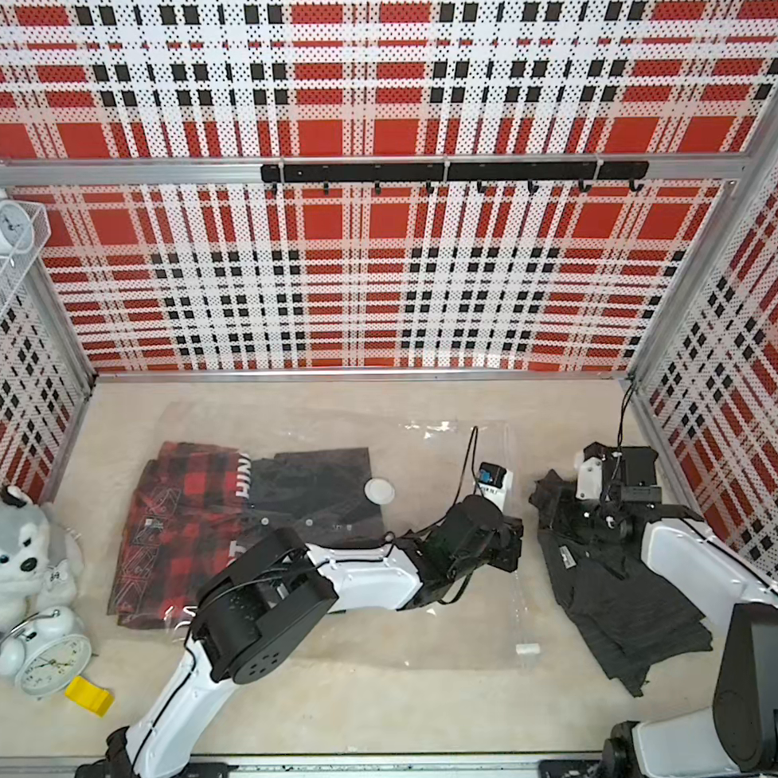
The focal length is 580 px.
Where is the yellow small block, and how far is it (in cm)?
(99, 700), 80.8 cm
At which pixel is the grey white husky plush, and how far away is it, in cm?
(23, 561), 78.4 cm
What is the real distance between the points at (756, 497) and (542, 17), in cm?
78.9
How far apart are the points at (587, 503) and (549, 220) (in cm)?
51.1
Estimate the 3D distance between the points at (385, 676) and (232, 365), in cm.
72.9
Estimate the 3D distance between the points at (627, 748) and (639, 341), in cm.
83.3
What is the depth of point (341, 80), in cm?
83.5
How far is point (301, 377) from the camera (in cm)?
132.2
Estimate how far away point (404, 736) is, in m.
0.805
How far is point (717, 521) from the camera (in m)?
1.030
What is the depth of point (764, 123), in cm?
87.1
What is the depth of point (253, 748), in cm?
79.3
